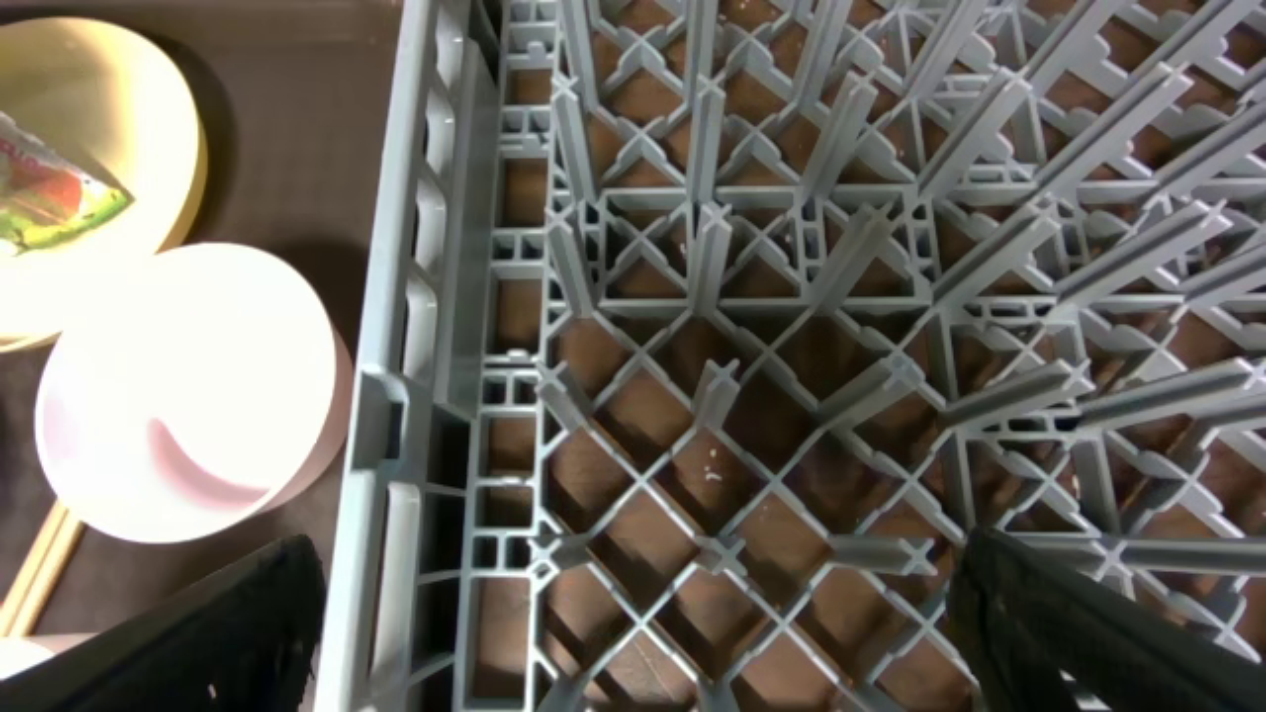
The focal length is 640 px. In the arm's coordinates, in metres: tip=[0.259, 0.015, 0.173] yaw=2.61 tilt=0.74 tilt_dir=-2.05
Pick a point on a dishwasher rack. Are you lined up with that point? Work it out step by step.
Dishwasher rack: at (794, 297)
Going straight down, the gripper lands at: (649, 569)
Error right in the picture ~ 0.066 m
Error up in the picture ~ 0.117 m
Picture right, in the arm's axes = (cos(yaw), sin(yaw)) = (cos(2.61), sin(2.61)) = (-0.862, 0.507)
Picture up, in the arm's axes = (-sin(yaw), cos(yaw)) = (-0.507, -0.862)
Move = error right * picture right + error up * picture up = 0.066 * (-0.862, 0.507) + 0.117 * (-0.507, -0.862) = (-0.116, -0.067) m
Goal = tip + move = (0.259, 0.015) + (-0.116, -0.067) = (0.143, -0.052) m
Length of the move = sqrt((-0.116)**2 + (-0.067)**2) = 0.134 m
Lined up (within 0.02 m)? 0.134 >= 0.02, so no
